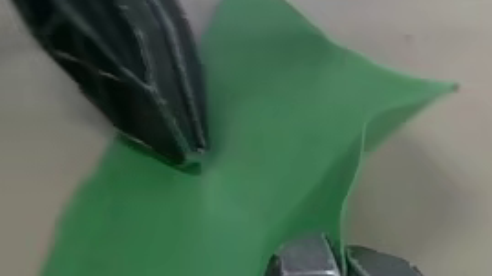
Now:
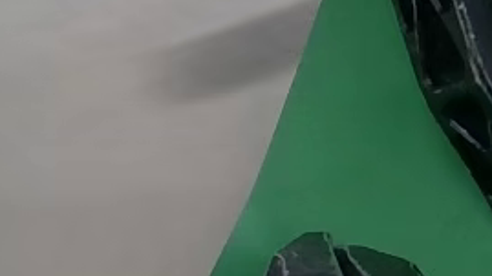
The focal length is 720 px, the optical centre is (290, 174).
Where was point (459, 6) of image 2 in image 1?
moved
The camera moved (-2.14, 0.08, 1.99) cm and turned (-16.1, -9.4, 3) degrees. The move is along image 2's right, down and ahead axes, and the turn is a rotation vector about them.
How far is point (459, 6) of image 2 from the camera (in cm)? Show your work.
Match in image 1: it moved, so can't triangulate
Depth by eye ≈ 9.4 cm
